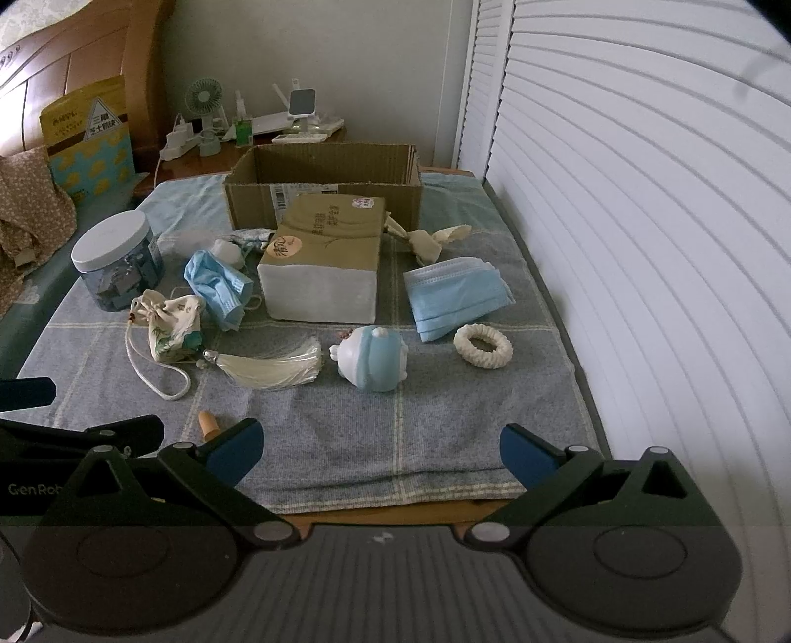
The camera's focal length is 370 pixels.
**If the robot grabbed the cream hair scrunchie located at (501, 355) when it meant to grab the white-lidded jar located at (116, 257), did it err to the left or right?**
right

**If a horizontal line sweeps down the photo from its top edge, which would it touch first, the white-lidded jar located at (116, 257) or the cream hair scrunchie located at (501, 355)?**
the white-lidded jar

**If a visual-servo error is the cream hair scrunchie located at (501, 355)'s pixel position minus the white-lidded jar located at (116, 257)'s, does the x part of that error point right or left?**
right

